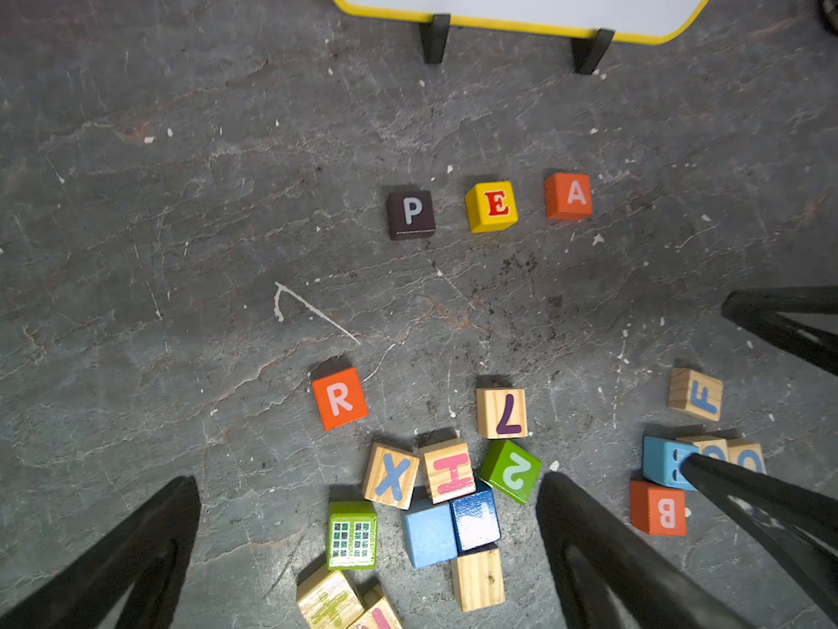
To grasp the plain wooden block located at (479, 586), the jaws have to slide right.
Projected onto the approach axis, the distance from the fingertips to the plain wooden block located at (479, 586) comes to 2.3 inches.
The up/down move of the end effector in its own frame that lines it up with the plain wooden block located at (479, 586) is 6.3 inches down.
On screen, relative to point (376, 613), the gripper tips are higher.
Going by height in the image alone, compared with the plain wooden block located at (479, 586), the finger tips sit higher.
